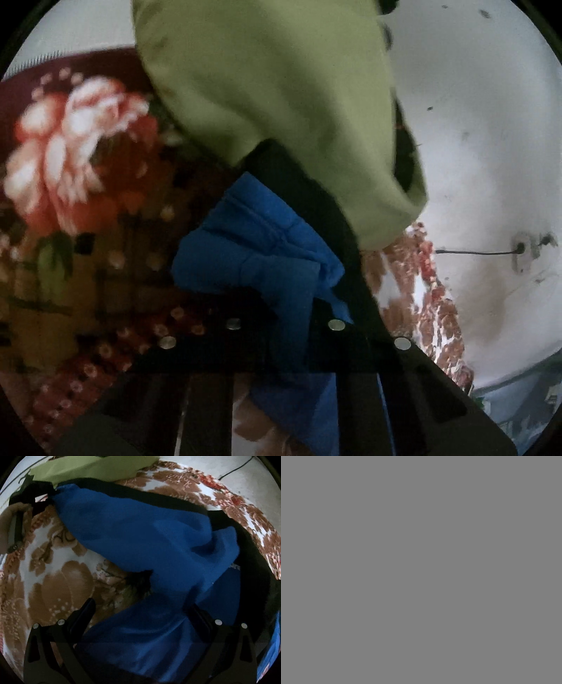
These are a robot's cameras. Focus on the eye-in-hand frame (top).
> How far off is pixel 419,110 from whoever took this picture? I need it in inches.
19.1
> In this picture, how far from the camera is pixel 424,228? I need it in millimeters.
625
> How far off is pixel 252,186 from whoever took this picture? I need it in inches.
4.2
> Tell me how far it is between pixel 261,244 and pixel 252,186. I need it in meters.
0.031
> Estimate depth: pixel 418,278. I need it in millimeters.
511
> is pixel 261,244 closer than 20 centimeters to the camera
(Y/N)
Y
